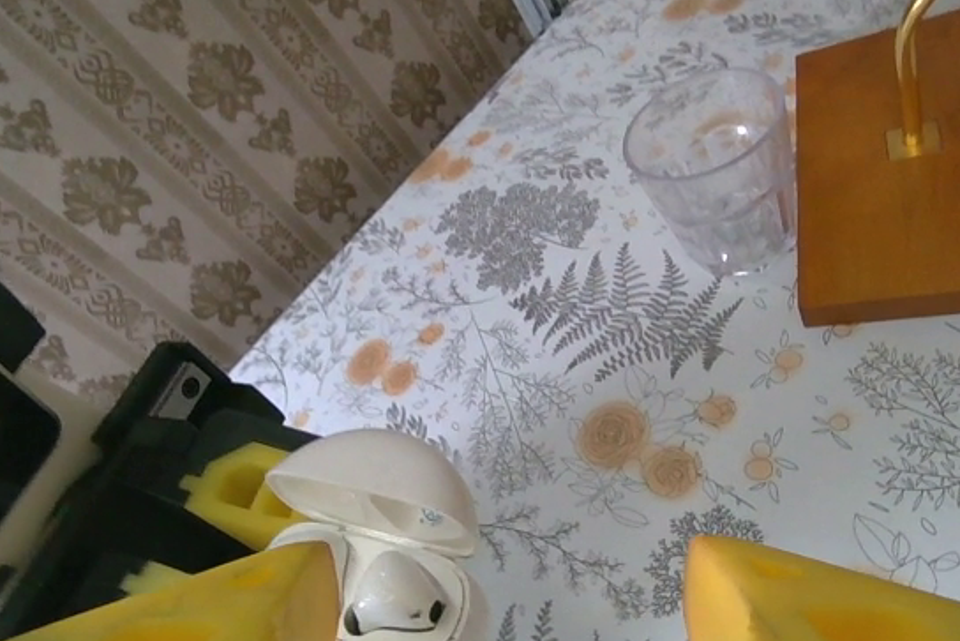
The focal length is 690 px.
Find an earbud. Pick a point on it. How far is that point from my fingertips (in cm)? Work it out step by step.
Where the fingertips would meet: pixel (511, 572), depth ≈ 9.3 cm
Earbud: pixel (397, 597), depth ≈ 12.5 cm
Forward = object depth − fingertip depth = 12.5 − 9.3 = 3.2 cm
Right of the fingertips ≈ -2.0 cm
Down from the fingertips ≈ 1.7 cm
Straight-line distance = √(forward² + right² + down²) = √(3.2² + (-2.0)² + 1.7²) = 4.1 cm
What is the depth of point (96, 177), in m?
0.570
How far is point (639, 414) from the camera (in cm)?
37.5
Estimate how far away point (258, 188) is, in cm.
65.6
